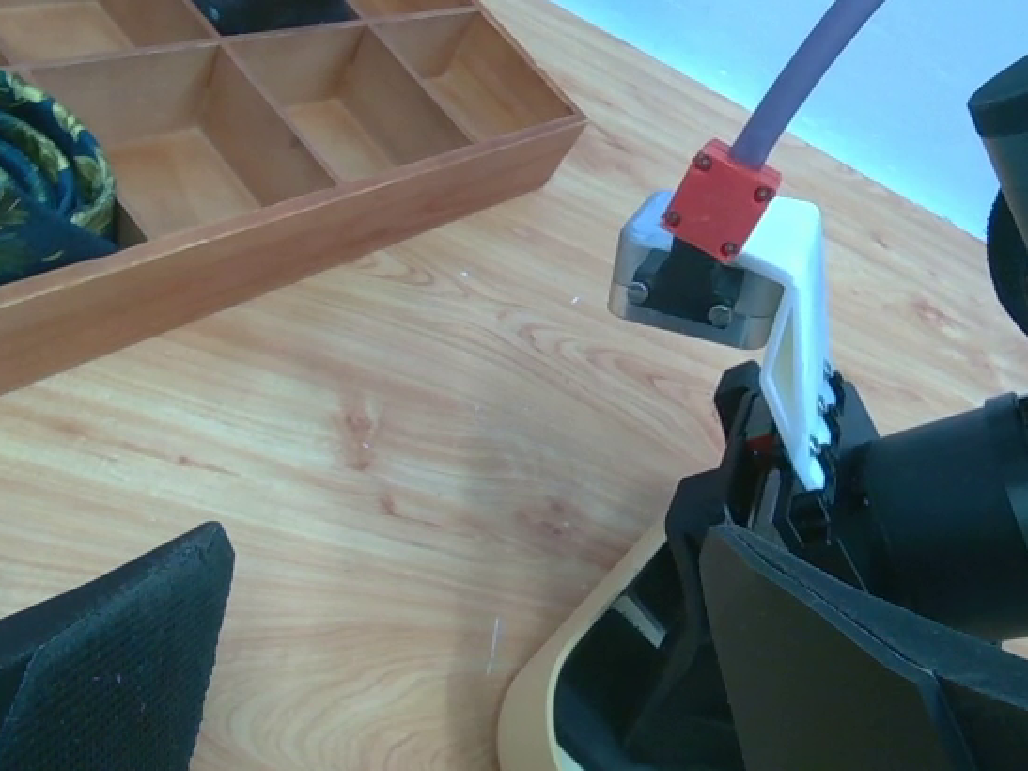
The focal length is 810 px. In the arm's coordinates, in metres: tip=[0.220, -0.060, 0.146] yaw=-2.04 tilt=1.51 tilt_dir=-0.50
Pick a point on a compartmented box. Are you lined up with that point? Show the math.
Compartmented box: at (365, 98)
Spot straight below the gripper: (272, 736)
Gap right in the picture ≈ -0.011 m, after correcting for the viewing angle (in raw pixels, the point is right of the landing spot)
Gap up in the picture ≈ 0.302 m
Picture right, in the arm's axes = (cos(yaw), sin(yaw)) = (cos(-2.04), sin(-2.04)) = (-0.452, -0.892)
Picture up, in the arm's axes = (-sin(yaw), cos(yaw)) = (0.892, -0.452)
Move = gap right × picture right + gap up × picture up = -0.011 × (-0.452, -0.892) + 0.302 × (0.892, -0.452) = (0.274, -0.127) m
Target = tip + move = (0.220, -0.060) + (0.274, -0.127) = (0.494, -0.187) m
Distance to move = √(0.274² + (-0.127)²) = 0.302 m
Lined up (within 0.02 m)? 0.302 ≥ 0.02, so no
